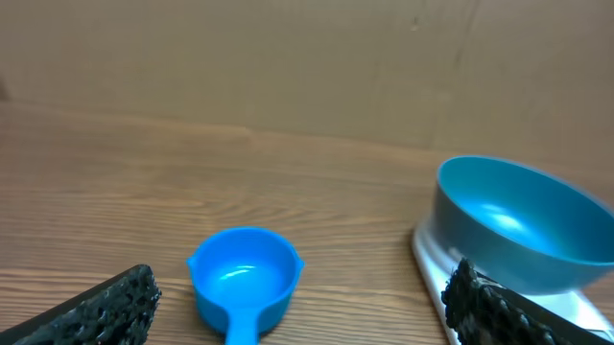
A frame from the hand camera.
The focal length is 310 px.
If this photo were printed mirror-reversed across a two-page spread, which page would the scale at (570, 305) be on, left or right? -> left
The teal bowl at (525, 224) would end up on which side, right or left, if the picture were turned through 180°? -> left
